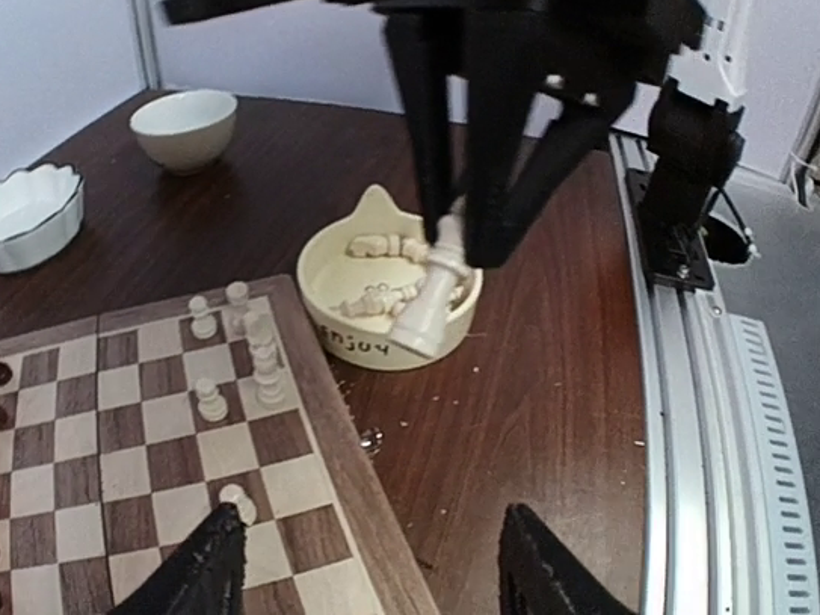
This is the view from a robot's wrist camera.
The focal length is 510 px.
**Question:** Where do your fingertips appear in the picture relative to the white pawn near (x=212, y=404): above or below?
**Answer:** The fingertips appear below the white pawn near (x=212, y=404) in the picture.

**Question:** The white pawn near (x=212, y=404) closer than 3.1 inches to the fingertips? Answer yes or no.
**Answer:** No.

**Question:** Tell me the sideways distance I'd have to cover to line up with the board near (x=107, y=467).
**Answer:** The TCP must translate sideways to align with the board, by 5.7 inches to the left.

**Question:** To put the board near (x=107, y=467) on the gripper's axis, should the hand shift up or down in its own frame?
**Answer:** For pointing at the board near (x=107, y=467), the required vertical shift in gripper coordinates is down.

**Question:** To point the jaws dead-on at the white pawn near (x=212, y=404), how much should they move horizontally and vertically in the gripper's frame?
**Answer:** To line the gripper up with the white pawn near (x=212, y=404) in its own frame, it should move 3.5 inches to the left and 3.5 inches down.

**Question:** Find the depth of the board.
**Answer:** In this image, the depth of the board is roughly 9.3 inches.

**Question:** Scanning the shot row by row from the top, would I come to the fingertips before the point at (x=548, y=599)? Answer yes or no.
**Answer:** Yes.

